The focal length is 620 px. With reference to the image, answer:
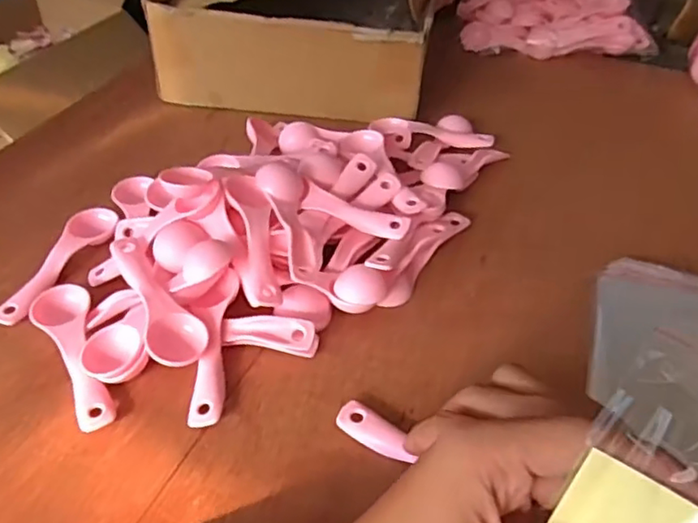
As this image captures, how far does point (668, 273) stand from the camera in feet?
1.494

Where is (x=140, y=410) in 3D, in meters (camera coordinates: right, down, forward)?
(-0.125, 0.089, 0.373)

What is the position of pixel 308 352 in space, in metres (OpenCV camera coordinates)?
(-0.025, 0.057, 0.395)

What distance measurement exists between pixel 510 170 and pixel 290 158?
207 millimetres

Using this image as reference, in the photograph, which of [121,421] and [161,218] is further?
[161,218]

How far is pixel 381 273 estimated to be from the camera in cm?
41.7

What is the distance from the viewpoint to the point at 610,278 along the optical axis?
17.72 inches

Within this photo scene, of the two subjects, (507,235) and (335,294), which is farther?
(507,235)

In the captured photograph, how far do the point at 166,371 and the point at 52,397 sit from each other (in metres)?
0.067

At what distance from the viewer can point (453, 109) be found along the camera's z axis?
2.140ft

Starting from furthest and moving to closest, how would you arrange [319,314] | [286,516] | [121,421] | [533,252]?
[533,252]
[319,314]
[121,421]
[286,516]

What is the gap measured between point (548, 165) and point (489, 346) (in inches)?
9.55

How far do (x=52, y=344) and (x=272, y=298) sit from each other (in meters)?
0.141

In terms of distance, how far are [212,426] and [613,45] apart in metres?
0.646

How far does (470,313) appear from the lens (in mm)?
429

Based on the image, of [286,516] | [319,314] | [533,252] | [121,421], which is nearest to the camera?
[286,516]

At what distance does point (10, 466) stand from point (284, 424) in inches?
5.95

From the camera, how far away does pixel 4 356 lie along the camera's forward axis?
15.67 inches

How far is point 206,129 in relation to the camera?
2.035 feet

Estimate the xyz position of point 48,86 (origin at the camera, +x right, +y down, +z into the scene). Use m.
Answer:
(-0.874, -0.508, 1.813)

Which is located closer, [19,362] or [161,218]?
[19,362]

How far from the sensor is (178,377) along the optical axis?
38.5cm

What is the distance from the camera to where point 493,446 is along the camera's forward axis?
21.4 cm
